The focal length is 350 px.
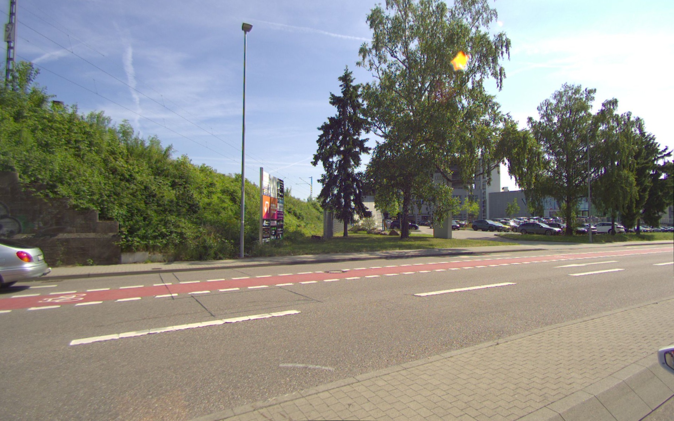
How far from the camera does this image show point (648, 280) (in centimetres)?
856

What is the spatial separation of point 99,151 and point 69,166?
3.91 metres

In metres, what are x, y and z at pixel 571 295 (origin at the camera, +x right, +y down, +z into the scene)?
(4.61, 1.58, 6.87)

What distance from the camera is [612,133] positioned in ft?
107

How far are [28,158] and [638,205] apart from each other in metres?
56.8

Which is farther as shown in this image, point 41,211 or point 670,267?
point 41,211

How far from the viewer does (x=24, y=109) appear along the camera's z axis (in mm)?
14729

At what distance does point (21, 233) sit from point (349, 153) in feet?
69.0

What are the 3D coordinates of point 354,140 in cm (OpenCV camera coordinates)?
(126, -611, 3022)

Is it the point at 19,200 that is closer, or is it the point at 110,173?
the point at 19,200

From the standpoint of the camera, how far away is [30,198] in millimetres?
12108

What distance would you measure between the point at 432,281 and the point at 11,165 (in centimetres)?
1412

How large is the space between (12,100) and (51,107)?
142 centimetres

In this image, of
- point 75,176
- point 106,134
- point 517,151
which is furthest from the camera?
point 517,151

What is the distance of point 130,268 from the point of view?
470 inches

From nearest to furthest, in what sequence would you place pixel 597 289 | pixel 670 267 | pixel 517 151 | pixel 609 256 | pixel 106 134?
pixel 597 289 < pixel 670 267 < pixel 609 256 < pixel 106 134 < pixel 517 151

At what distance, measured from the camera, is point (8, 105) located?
1494 centimetres

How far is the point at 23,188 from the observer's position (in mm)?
11910

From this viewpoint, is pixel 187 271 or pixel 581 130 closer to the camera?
pixel 187 271

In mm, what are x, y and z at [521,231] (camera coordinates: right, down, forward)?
(19930, 1925, 37935)

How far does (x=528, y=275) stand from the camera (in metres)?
9.67

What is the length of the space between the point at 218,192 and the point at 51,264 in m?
19.2

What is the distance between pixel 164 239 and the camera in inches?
570
